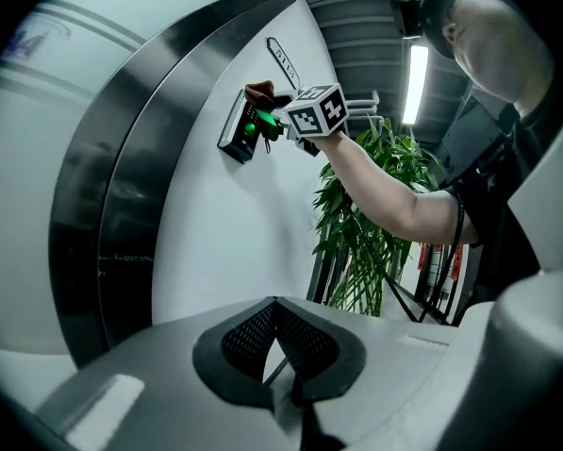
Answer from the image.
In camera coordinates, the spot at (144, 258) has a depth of 152 millimetres.
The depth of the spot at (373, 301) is 625 millimetres.
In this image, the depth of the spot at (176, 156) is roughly 179 millimetres.
